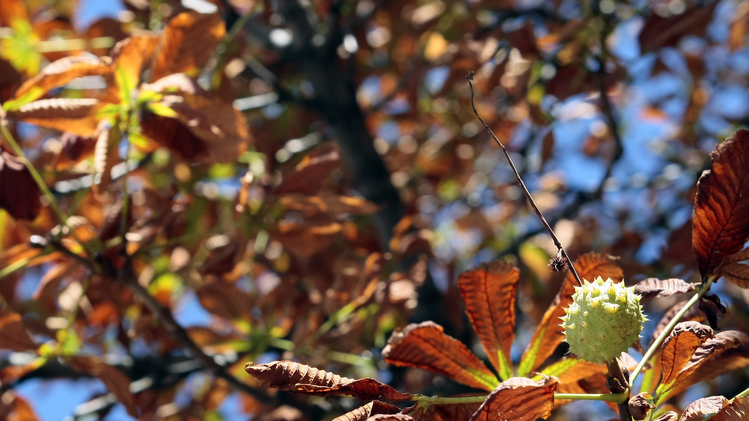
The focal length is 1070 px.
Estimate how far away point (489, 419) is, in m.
0.615
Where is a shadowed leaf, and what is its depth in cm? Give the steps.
Position in the image: (318, 381)
Opposite edges: (246, 369), (411, 396)
Size in the image = √((411 − 246)² + (396 − 369)²) = 167 px
Physical size ≈ 10.0 cm
Distance = focal length × physical size / size in the image = 1070 × 10.0 / 167 = 64.1 cm
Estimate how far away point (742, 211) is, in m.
0.664
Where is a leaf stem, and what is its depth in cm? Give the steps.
Position in the image: (523, 186)
Opposite edges: (465, 76), (582, 285)
Size in the image = √((582 − 465)² + (285 − 76)²) = 240 px
Physical size ≈ 14.6 cm
Distance = focal length × physical size / size in the image = 1070 × 14.6 / 240 = 65.1 cm
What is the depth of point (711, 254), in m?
0.683
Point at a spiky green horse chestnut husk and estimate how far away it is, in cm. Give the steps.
Position in the image: (603, 320)
Opposite edges: (578, 356), (625, 286)
Size in the image = √((625 − 578)² + (356 − 286)²) = 84 px
Physical size ≈ 4.9 cm
Distance = focal length × physical size / size in the image = 1070 × 4.9 / 84 = 62.4 cm
